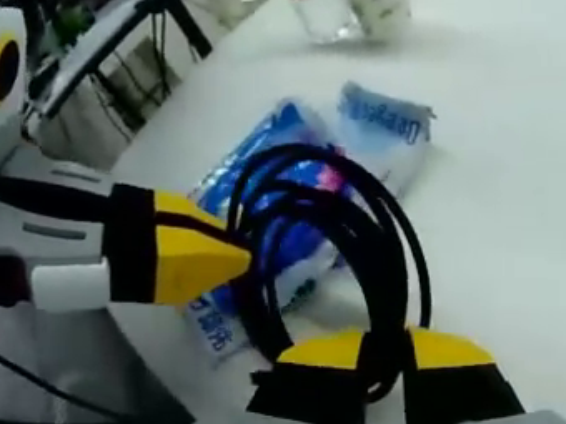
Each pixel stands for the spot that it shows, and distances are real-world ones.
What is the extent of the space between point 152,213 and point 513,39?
0.306m

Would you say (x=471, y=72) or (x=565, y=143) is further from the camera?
(x=471, y=72)

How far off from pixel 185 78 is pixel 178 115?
108 millimetres

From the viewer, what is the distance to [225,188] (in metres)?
0.264

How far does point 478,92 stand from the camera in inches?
8.73

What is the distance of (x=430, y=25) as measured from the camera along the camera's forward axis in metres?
0.295

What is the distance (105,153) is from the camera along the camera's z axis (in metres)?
1.444

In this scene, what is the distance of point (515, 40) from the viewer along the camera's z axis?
0.750 ft

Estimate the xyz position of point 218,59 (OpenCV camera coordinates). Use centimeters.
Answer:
(-10.7, -22.5, 49.8)

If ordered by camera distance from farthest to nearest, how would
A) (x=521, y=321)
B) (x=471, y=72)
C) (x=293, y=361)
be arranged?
(x=471, y=72) > (x=521, y=321) > (x=293, y=361)

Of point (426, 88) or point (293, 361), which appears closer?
point (293, 361)

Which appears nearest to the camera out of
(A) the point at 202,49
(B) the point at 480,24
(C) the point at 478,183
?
(C) the point at 478,183

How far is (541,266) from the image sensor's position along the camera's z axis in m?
0.144

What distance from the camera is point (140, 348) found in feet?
0.869

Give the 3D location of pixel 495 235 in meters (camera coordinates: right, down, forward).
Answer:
(0.114, 0.016, 0.167)

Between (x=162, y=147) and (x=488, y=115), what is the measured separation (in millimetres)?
365

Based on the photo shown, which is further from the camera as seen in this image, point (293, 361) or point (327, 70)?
point (327, 70)

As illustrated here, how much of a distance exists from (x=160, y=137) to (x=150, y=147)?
0.019m

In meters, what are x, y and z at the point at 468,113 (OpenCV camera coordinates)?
(0.130, -0.069, 0.218)

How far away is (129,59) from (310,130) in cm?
178.0

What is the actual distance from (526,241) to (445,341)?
4.26 inches

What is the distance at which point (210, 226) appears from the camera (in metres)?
0.165

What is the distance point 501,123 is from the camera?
198 millimetres
